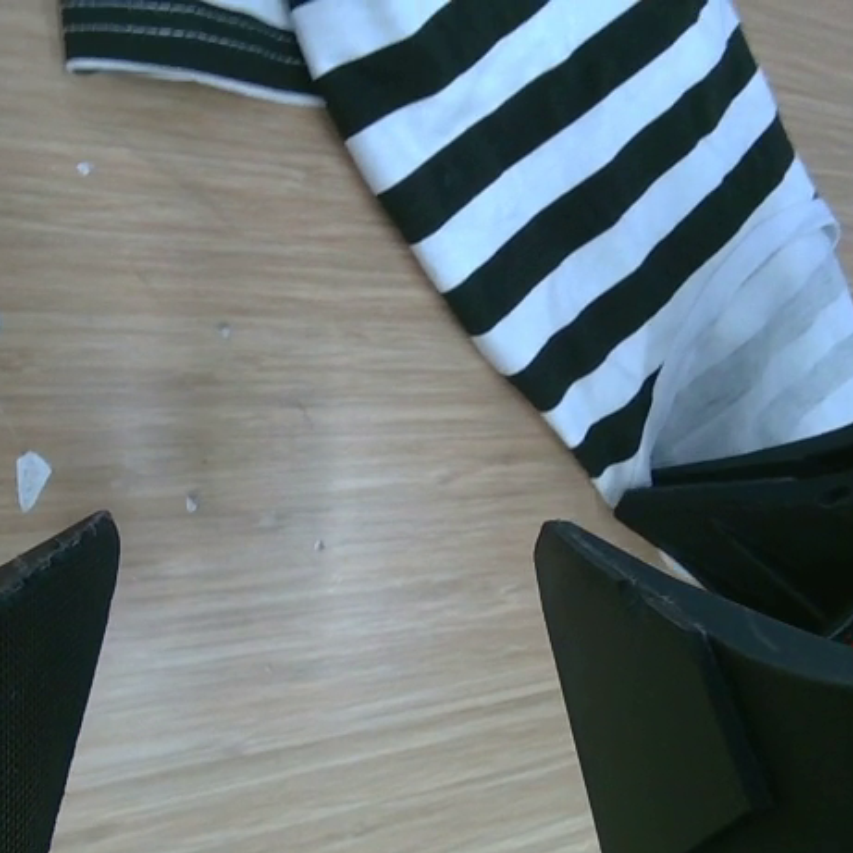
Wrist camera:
Query: Would nudging the small white scrap seen at [34, 470] a little to the left in the camera's view make the gap between the small white scrap seen at [34, 470] and the gripper larger or smaller?
Result: larger
Query: For the part of the striped cloth seen at [583, 165] to be deleted by the crop, which half of the frame should be trimmed off, left or right?
Result: right
